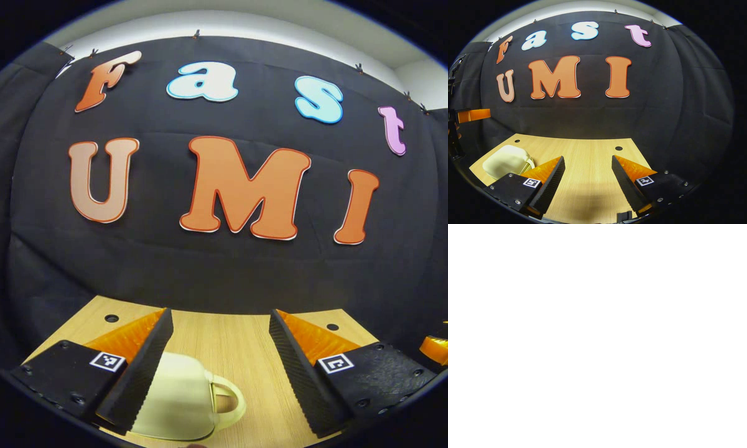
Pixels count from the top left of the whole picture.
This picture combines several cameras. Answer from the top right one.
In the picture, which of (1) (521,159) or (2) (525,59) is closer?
(1) (521,159)

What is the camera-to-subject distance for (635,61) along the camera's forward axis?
536mm

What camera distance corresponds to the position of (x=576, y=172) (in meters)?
0.415

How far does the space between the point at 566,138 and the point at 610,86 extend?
562mm

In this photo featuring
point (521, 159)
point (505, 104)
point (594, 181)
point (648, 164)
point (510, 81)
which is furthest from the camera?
point (505, 104)

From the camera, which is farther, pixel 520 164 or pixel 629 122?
pixel 629 122

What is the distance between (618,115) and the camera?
2.255 ft

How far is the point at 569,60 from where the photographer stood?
511 mm

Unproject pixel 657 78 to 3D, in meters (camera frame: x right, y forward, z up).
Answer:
(0.430, 0.584, 0.267)

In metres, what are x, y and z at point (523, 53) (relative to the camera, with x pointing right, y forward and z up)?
(-0.505, 0.450, 0.495)

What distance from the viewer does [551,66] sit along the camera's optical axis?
0.515m

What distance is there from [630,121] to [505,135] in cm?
118.2

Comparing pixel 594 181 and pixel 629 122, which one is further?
pixel 629 122

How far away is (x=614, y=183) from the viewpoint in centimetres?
34.4

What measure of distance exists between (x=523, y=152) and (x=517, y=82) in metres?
0.576

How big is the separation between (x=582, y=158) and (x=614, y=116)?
0.376 meters

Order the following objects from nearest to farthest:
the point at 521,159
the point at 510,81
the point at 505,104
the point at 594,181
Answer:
the point at 521,159 < the point at 594,181 < the point at 510,81 < the point at 505,104

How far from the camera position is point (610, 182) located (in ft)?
1.147

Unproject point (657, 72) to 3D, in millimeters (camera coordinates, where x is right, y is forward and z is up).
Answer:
(433, 564, 318)

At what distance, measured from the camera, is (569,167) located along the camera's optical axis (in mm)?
447

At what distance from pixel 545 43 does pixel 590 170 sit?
36.11 inches

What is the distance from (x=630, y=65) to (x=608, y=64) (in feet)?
0.469

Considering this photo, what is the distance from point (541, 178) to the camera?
72 mm
